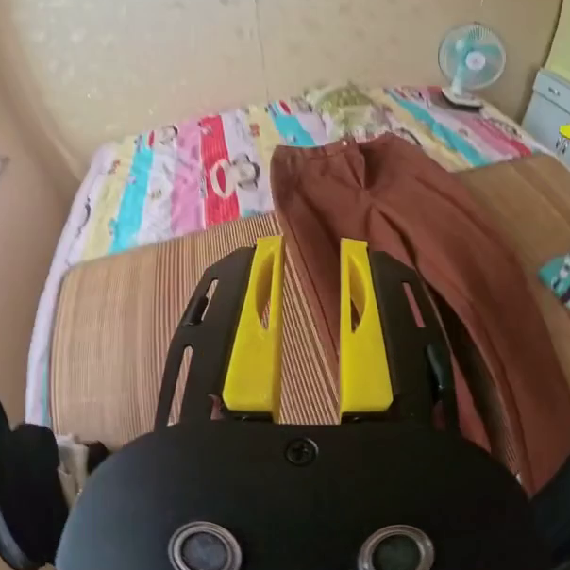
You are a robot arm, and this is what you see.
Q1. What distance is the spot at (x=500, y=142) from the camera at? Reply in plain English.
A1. The spot at (x=500, y=142) lies at roughly 0.809 meters from the camera.

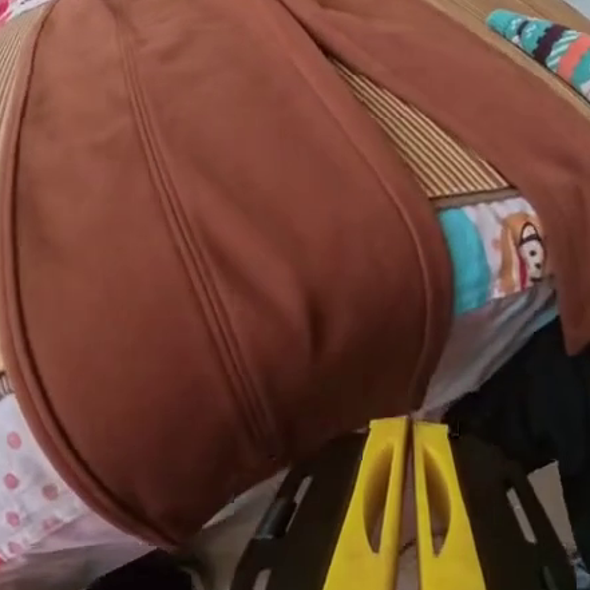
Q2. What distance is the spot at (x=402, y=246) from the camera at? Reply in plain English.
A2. The spot at (x=402, y=246) lies at roughly 0.189 meters from the camera.

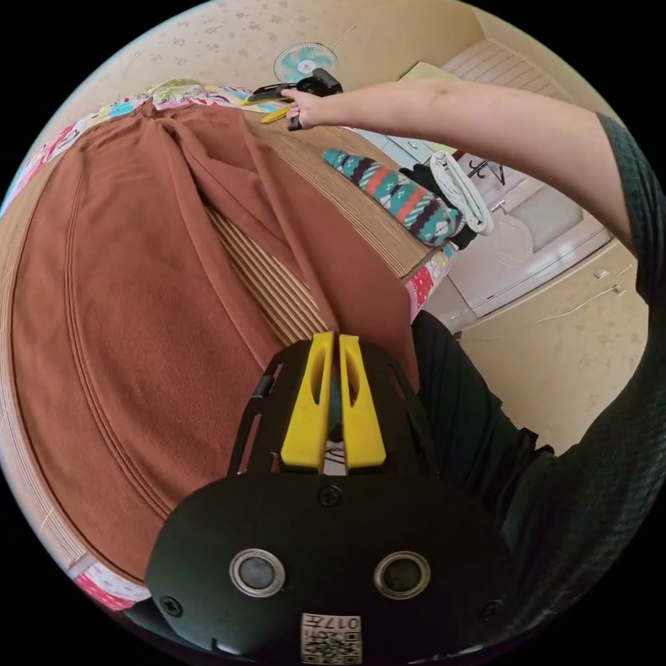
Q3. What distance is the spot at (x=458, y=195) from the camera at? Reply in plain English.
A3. The spot at (x=458, y=195) lies at roughly 0.543 meters from the camera.

